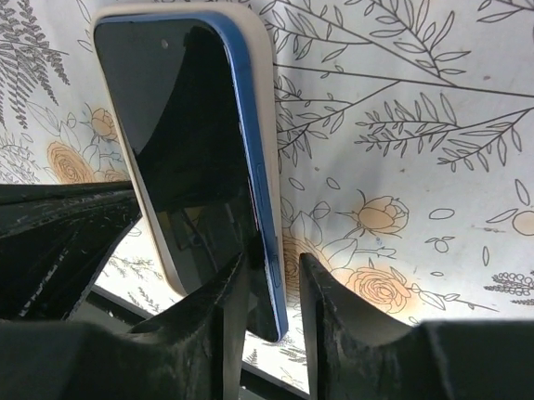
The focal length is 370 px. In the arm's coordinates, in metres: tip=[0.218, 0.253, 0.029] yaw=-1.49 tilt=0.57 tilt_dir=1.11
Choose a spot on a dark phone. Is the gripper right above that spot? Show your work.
Dark phone: pixel (165, 68)
Going straight down, the gripper lands at: (275, 259)
Gap right in the picture ≈ -0.037 m
Gap up in the picture ≈ 0.073 m
Picture right, in the arm's axes = (cos(yaw), sin(yaw)) = (cos(-1.49), sin(-1.49)) = (0.081, -0.997)
Picture up, in the arm's axes = (-sin(yaw), cos(yaw)) = (0.997, 0.081)
Move = gap right × picture right + gap up × picture up = -0.037 × (0.081, -0.997) + 0.073 × (0.997, 0.081) = (0.070, 0.043) m
Target = tip + move = (0.218, 0.253) + (0.070, 0.043) = (0.288, 0.296) m
Length of the move = √(0.070² + 0.043²) = 0.082 m
Lined up (within 0.02 m)? 0.082 ≥ 0.02, so no
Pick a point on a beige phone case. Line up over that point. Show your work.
Beige phone case: pixel (246, 19)
Going straight down, the gripper lands at: (275, 259)
Gap right in the picture ≈ -0.010 m
Gap up in the picture ≈ 0.088 m
Picture right, in the arm's axes = (cos(yaw), sin(yaw)) = (cos(-1.49), sin(-1.49)) = (0.081, -0.997)
Picture up, in the arm's axes = (-sin(yaw), cos(yaw)) = (0.997, 0.081)
Move = gap right × picture right + gap up × picture up = -0.010 × (0.081, -0.997) + 0.088 × (0.997, 0.081) = (0.087, 0.017) m
Target = tip + move = (0.218, 0.253) + (0.087, 0.017) = (0.305, 0.270) m
Length of the move = √(0.087² + 0.017²) = 0.089 m
Lined up to begin with (within 0.02 m)? 0.089 ≥ 0.02, so no
